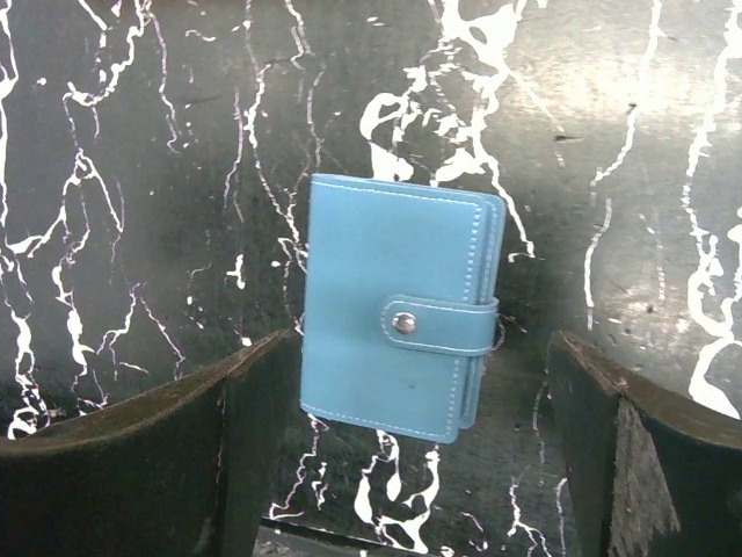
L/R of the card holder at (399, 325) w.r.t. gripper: Left.
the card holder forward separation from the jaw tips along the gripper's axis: 34 mm.
